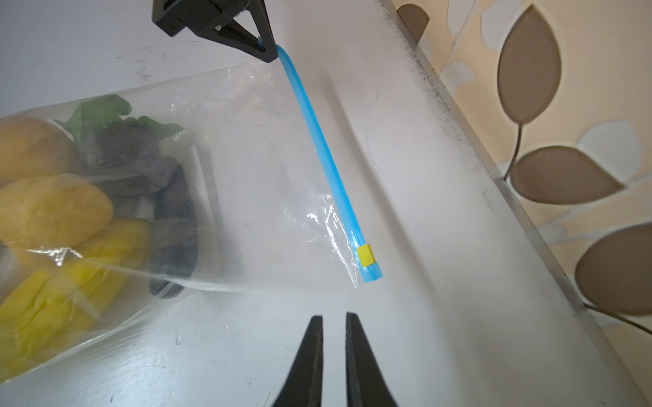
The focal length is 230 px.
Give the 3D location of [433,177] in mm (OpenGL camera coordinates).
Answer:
(126, 24, -292)

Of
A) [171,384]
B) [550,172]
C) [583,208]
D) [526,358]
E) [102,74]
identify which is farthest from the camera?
[102,74]

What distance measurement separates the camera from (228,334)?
20.3cm

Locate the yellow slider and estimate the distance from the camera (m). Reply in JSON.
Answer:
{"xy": [366, 255], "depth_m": 0.184}

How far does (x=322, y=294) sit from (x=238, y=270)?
8.4 centimetres

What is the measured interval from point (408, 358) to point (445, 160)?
0.22 metres

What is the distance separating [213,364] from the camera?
193 mm

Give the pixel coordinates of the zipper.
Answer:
(317, 140)

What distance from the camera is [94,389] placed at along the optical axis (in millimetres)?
179

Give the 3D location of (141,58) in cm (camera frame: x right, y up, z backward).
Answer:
(-27.1, 18.2, -32.0)

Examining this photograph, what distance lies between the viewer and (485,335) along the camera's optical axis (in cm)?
22.5

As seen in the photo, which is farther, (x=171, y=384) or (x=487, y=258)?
(x=487, y=258)

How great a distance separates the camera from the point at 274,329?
0.21 metres

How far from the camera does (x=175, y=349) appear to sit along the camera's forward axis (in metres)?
0.20

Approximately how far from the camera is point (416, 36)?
0.43 meters

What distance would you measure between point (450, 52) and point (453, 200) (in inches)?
9.35

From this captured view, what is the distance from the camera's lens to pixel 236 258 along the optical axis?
0.23 metres

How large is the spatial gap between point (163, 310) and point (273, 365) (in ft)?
0.36

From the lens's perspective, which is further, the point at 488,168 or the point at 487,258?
the point at 488,168
